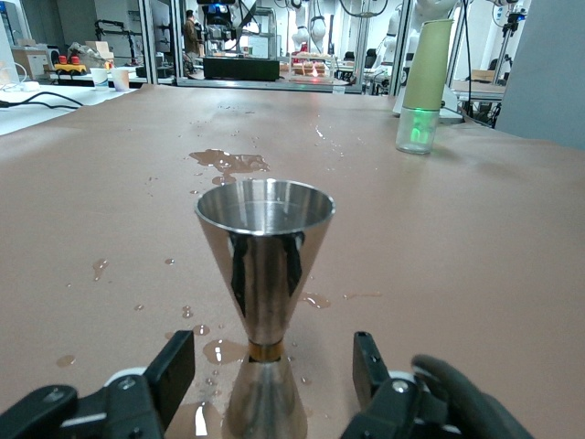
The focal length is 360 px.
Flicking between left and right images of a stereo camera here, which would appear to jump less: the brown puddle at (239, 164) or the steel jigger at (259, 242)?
The brown puddle.
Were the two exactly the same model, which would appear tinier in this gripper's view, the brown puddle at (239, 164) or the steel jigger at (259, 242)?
The brown puddle.
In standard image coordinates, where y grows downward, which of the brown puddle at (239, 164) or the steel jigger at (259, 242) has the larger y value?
The steel jigger.
